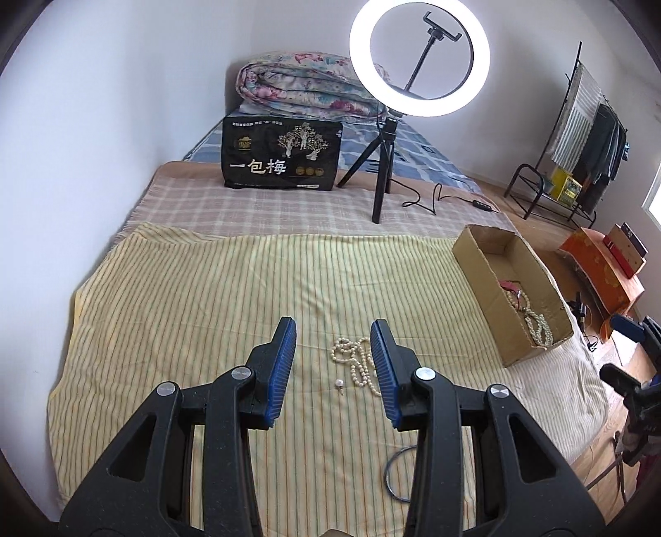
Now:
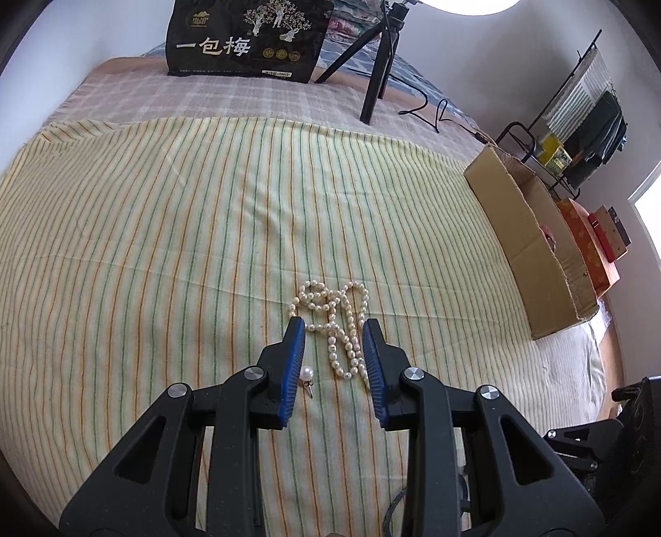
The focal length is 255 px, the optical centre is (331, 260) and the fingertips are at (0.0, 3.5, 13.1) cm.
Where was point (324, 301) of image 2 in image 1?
[348, 348]
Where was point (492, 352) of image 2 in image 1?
[462, 377]
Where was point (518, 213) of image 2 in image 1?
[486, 277]
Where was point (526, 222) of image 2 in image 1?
[491, 283]
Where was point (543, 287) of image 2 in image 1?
[506, 329]
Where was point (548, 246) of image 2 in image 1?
[508, 299]
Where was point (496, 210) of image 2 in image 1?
[473, 276]
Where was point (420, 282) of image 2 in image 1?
[412, 335]
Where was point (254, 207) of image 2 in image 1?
[308, 299]
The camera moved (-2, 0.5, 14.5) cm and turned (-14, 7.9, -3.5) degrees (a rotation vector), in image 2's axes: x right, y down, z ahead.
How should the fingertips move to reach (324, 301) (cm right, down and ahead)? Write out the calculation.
Match in image 1: (348, 348)
Lens distortion: too large to triangulate
Depth ≈ 15.4 cm
Right of the camera = (x − centre x) × depth ÷ focal length = (324 − 331) × 15.4 ÷ 255 = -0.4 cm
Down from the camera = (y − centre y) × depth ÷ focal length = (301 − 260) × 15.4 ÷ 255 = 2.5 cm
From the fingertips = (right, down, depth) − fingertips = (-0.4, 2.5, 15.4) − (0.0, 3.5, 13.1) = (-0.4, -1.0, 2.3) cm
If I closed now, would that point be between the fingertips? no
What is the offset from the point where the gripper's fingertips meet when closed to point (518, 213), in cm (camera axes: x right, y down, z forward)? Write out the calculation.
Match in image 1: (486, 277)
Lens distortion: too large to triangulate
Depth ≈ 23.2 cm
Right of the camera ≈ 21.5 cm
Down from the camera ≈ -5.4 cm
From the fingertips = (right, down, depth) − fingertips = (21.5, -5.4, 23.2) − (0.0, 3.5, 13.1) = (21.5, -8.9, 10.1) cm
If I closed now, would that point be between the fingertips? no
